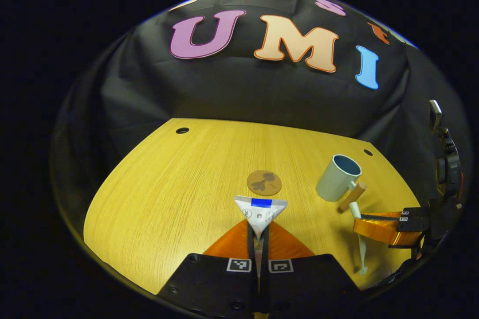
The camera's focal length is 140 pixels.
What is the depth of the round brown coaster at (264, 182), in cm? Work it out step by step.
Real size ≈ 8.4 cm
Edge pixels: (246, 183), (281, 183)
Size in the image = 281 - 246 = 35 px
Depth = focal length * real size / size in the image = 140 * 8.4 / 35 = 33.6 cm
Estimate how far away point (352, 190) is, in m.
0.235
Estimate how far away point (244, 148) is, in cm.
44.3
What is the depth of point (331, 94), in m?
0.501
